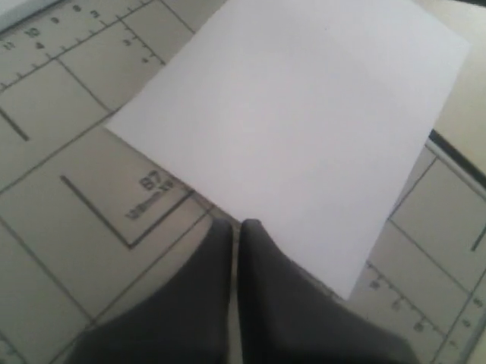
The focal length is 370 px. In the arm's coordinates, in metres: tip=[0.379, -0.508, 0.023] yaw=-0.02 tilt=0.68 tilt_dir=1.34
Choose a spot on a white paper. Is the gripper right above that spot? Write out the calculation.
White paper: pixel (304, 114)
Where the gripper would land: (242, 265)
Error right in the image: about 0.026 m
Error up in the image: about 0.061 m
Image right, in the arm's axes = (cos(yaw), sin(yaw)) = (cos(-0.02), sin(-0.02)) = (1.000, -0.020)
Image up, in the arm's axes = (-sin(yaw), cos(yaw)) = (0.020, 1.000)
Move = error right * image right + error up * image up = 0.026 * (1.000, -0.020) + 0.061 * (0.020, 1.000) = (0.027, 0.060) m
Goal = tip + move = (0.379, -0.508) + (0.027, 0.060) = (0.406, -0.448) m
Length of the move = sqrt(0.027^2 + 0.060^2) = 0.066 m
Lined up (within 0.02 m)? 0.066 >= 0.02, so no
